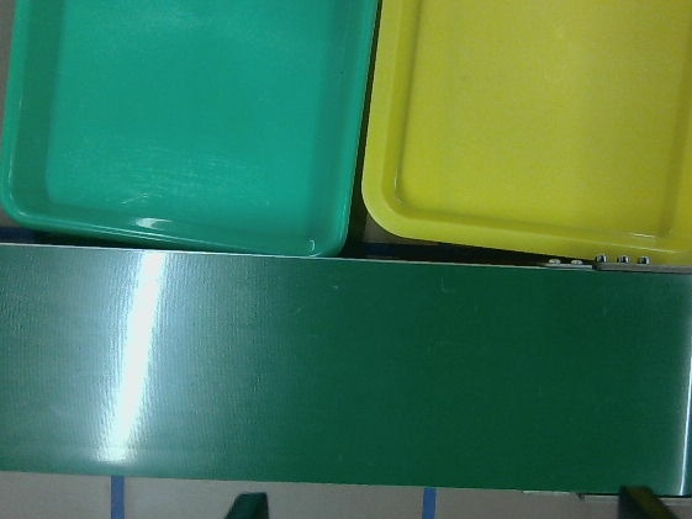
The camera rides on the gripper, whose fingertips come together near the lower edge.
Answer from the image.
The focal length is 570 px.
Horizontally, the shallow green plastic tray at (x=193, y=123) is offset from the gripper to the left.
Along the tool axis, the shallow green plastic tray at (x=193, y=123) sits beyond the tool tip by 29cm.
